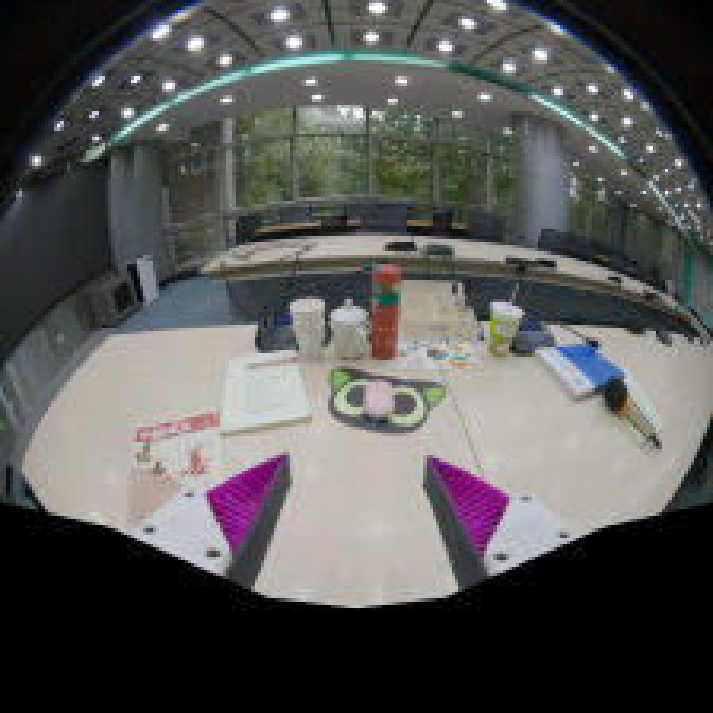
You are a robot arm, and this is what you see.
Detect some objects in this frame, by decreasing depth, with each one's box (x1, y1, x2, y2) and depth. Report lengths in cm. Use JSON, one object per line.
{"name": "beige box", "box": [398, 280, 481, 341], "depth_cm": 78.6}
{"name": "sticker sheet", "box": [398, 341, 481, 369], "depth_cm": 69.4}
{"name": "white cup", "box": [331, 321, 369, 356], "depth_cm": 64.6}
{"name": "white cup", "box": [293, 325, 325, 363], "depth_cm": 64.4}
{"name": "white lidded mug", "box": [331, 299, 369, 356], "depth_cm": 62.1}
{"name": "white lidded mug", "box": [290, 296, 325, 363], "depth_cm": 59.8}
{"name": "white cup", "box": [290, 296, 325, 328], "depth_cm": 59.8}
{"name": "red bottle", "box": [372, 264, 401, 360], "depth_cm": 57.9}
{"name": "white paper booklet", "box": [220, 350, 312, 433], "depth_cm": 57.3}
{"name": "blue and white book", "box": [535, 344, 624, 398], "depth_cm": 56.6}
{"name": "cat face mouse pad", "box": [328, 366, 446, 436], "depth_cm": 55.6}
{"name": "pink computer mouse", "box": [363, 379, 395, 420], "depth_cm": 52.3}
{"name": "sticker sheet", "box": [131, 411, 223, 490], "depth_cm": 42.5}

